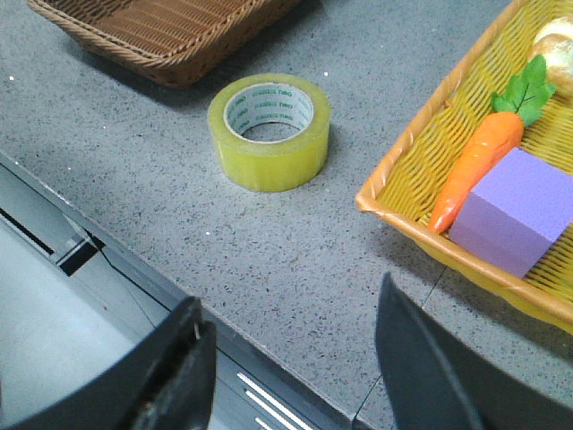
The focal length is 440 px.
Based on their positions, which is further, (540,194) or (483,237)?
(483,237)

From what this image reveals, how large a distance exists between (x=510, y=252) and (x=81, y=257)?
558 mm

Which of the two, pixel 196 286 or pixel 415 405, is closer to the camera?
pixel 415 405

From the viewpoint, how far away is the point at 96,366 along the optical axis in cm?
118.0

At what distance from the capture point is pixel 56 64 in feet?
1.755

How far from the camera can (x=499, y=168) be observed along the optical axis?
31.6 centimetres

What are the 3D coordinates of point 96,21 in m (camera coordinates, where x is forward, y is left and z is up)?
(0.564, 0.238, 0.231)

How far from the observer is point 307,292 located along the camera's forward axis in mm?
341

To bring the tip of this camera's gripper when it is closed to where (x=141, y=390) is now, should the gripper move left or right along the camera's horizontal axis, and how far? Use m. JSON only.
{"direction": "left", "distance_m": 0.026}

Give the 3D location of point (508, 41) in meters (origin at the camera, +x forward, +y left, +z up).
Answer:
(0.437, -0.221, 0.160)

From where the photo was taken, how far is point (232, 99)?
0.413 m

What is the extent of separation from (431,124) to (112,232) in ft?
0.935

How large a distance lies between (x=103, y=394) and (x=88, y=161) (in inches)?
15.98

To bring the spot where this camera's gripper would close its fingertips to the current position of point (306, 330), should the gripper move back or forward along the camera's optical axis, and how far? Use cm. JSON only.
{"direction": "forward", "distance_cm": 20.6}

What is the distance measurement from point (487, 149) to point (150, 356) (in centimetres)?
35.3

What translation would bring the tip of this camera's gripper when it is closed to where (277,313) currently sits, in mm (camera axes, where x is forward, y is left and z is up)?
(215, 7, -50)

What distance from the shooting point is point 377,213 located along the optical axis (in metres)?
0.298

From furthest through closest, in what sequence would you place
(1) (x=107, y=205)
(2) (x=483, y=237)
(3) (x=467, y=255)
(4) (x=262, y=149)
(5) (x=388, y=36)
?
1. (5) (x=388, y=36)
2. (1) (x=107, y=205)
3. (4) (x=262, y=149)
4. (2) (x=483, y=237)
5. (3) (x=467, y=255)

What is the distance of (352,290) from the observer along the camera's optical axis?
34.0cm

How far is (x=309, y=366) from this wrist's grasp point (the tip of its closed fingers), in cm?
20.7

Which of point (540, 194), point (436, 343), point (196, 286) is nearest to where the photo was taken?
point (436, 343)

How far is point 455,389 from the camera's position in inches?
2.74

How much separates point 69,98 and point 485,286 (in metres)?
0.457

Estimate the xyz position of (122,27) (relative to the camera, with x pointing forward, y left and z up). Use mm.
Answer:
(558, 203, 222)

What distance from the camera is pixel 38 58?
1.786ft

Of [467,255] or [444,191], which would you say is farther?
[444,191]

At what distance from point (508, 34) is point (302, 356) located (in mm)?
363
